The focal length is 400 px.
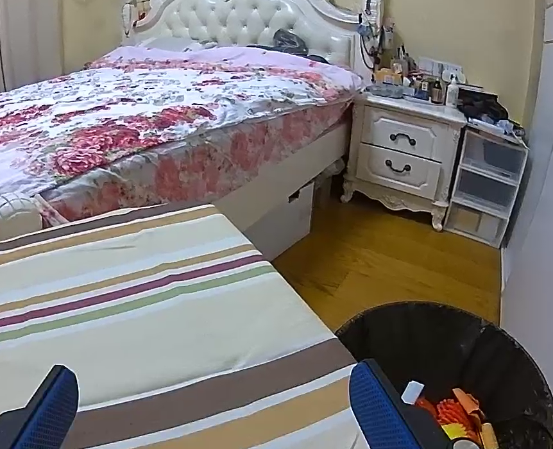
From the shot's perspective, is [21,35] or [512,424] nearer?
[512,424]

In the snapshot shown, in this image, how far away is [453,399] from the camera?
410 millimetres

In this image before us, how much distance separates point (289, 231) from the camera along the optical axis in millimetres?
1546

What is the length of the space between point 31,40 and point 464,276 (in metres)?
3.246

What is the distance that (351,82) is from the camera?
1.641 meters

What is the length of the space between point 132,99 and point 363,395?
3.811 feet

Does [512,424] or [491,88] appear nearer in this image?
[512,424]

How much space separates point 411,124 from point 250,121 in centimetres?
94.3

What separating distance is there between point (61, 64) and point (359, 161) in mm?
2544

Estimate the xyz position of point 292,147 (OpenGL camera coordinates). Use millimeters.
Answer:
(61, 268, -1353)

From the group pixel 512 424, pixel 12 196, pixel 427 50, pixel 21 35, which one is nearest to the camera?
pixel 512 424

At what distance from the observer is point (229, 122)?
3.260 ft

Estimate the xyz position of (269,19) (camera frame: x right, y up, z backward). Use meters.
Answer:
(0.002, 1.214, -2.111)

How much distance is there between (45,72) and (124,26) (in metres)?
0.744

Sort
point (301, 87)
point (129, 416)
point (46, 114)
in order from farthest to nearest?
1. point (301, 87)
2. point (46, 114)
3. point (129, 416)

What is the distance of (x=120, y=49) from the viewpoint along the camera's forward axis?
7.552 ft

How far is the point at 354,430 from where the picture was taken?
227 millimetres

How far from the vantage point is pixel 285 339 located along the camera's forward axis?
0.966 ft

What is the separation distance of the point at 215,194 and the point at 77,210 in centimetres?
43.5

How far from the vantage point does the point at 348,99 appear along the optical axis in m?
1.618

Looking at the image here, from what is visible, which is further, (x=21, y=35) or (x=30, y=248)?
(x=21, y=35)

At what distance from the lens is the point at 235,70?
1676mm

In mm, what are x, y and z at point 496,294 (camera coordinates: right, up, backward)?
(911, -252, -1410)
